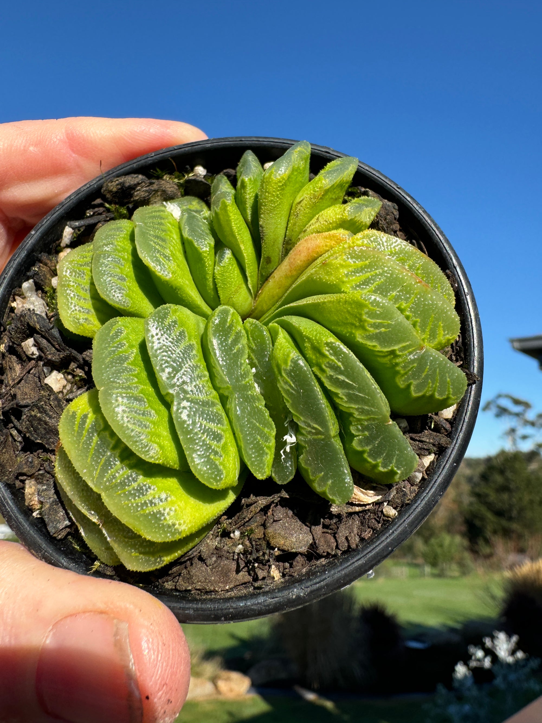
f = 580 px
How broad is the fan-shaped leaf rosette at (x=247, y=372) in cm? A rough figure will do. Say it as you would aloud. Seven centimetres
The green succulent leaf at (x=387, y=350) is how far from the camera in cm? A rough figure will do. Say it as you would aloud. Nine centimetres
